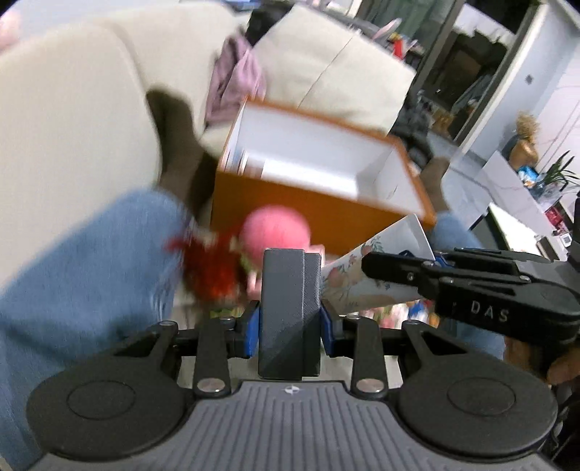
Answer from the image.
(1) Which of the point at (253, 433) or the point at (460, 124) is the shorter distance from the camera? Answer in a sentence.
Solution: The point at (253, 433) is closer to the camera.
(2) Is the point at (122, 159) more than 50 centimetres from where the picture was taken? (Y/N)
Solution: N
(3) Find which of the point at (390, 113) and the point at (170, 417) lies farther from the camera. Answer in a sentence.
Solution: The point at (390, 113) is further.
